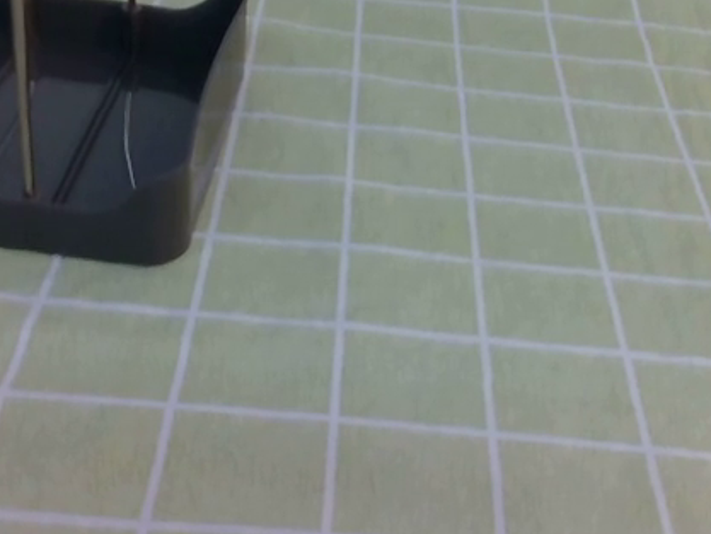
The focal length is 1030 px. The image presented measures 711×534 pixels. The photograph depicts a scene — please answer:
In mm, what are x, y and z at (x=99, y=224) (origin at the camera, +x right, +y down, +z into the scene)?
(-85, -14, 347)

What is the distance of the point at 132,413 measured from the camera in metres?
0.311

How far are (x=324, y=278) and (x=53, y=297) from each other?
9.0 centimetres

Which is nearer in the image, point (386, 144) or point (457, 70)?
point (386, 144)

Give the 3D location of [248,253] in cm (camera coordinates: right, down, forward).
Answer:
(-3.8, -0.5, 36.8)

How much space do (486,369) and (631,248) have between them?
0.304 ft

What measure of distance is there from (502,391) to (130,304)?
125 millimetres

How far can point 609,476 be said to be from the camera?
0.312 m

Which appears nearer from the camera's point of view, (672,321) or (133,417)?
(133,417)

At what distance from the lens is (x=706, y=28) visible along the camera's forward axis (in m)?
0.535

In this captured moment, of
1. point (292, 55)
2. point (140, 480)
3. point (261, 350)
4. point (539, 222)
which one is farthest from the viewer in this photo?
point (292, 55)

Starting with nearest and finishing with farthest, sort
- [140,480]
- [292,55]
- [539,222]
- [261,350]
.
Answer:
[140,480] → [261,350] → [539,222] → [292,55]

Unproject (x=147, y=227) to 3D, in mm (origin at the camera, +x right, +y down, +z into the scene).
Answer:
(-70, -13, 350)

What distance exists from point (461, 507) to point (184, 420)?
0.280 feet

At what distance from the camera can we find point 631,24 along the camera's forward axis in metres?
0.529

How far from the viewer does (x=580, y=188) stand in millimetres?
419

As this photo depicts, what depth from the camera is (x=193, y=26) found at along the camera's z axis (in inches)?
17.53

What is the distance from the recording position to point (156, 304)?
34.5 cm

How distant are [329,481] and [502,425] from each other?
0.193ft

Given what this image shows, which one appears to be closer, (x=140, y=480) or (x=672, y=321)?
(x=140, y=480)

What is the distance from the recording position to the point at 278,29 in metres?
0.488

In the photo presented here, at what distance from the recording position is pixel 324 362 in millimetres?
334

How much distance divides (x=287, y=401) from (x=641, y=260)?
153 mm
